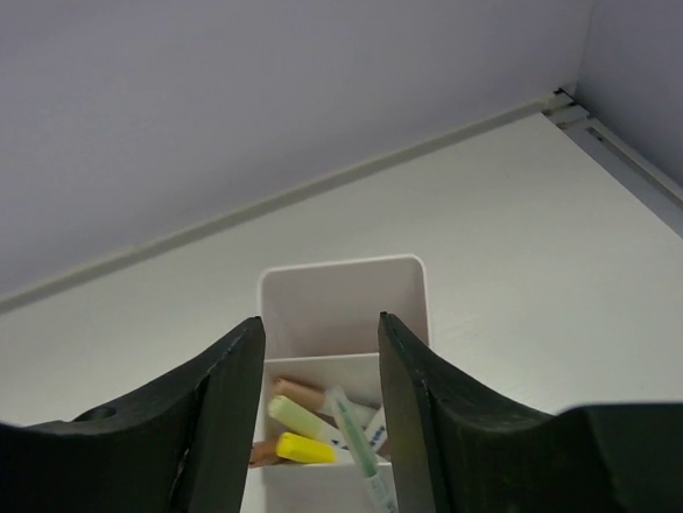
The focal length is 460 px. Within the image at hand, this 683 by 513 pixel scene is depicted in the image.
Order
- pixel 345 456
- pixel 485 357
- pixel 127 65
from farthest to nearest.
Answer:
pixel 127 65 > pixel 485 357 > pixel 345 456

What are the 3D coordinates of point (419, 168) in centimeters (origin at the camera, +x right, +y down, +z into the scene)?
(8.3, -9.4, 49.6)

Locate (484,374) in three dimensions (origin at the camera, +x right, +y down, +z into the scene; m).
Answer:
(0.105, 0.087, 0.337)

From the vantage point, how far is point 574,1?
1.547 feet

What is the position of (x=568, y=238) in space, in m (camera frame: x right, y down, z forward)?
(0.195, -0.016, 0.398)

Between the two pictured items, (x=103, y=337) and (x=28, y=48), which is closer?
(x=28, y=48)

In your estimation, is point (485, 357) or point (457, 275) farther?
point (457, 275)

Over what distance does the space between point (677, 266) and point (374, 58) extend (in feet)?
1.054

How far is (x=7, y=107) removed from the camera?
386 millimetres

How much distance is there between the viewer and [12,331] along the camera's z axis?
476 mm

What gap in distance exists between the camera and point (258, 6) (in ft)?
1.279

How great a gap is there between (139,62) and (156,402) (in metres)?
0.393

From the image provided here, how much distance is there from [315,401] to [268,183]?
12.47 inches

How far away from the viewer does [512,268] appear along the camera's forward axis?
390 mm

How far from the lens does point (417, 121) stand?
523 mm

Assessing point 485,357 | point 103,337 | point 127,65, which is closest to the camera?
point 485,357

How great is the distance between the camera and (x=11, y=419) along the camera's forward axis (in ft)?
1.327

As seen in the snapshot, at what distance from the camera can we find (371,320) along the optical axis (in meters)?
0.286

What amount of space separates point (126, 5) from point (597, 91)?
18.80 inches

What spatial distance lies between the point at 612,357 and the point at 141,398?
33.7 centimetres

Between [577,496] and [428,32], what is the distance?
0.488 metres

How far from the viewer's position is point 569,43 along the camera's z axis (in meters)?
0.506

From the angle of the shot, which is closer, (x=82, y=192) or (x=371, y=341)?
(x=371, y=341)
